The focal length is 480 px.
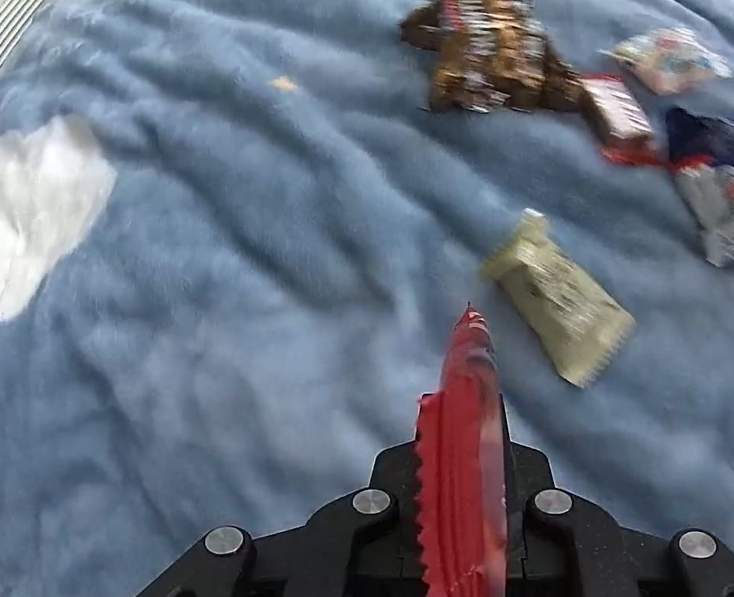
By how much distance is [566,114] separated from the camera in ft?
0.643

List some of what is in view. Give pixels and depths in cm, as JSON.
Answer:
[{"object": "snacks", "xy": [608, 127], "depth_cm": 18.4}]

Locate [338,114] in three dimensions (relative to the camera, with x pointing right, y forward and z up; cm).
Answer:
(-1.6, 21.0, 8.5)

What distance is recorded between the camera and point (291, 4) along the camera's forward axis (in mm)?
248

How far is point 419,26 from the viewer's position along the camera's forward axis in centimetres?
20.9

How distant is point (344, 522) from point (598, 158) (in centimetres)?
18.3

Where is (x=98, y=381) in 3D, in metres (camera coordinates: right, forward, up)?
(-0.125, 0.191, -0.038)

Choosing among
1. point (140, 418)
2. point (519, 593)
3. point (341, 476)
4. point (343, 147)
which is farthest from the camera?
point (343, 147)

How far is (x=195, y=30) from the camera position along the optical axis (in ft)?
0.831

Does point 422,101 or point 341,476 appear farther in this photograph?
point 422,101

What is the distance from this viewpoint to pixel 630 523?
143 millimetres

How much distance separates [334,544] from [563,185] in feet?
0.559

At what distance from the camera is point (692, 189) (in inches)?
6.66

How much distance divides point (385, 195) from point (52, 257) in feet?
0.607

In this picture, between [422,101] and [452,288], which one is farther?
[422,101]

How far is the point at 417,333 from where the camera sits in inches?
6.90

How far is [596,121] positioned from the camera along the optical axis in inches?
7.43

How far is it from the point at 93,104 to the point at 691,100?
1.178 ft
